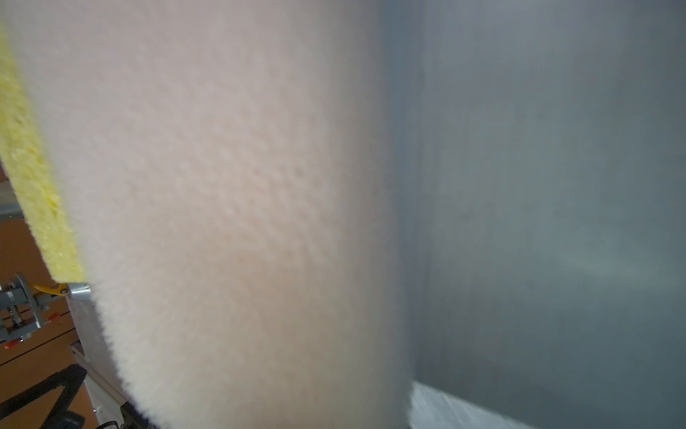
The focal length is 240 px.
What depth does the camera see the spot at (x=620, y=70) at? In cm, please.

Approximately 7.2 centimeters.

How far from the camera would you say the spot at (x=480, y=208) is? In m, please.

0.100 meters or so.

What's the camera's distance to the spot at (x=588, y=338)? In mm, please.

The spot at (x=588, y=338) sits about 94 millimeters away.

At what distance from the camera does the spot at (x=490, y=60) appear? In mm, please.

Looks like 85 millimeters.

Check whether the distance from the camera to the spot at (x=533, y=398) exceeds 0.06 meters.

Yes

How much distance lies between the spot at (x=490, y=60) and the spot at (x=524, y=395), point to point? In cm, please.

That's roughly 13.5 centimeters.

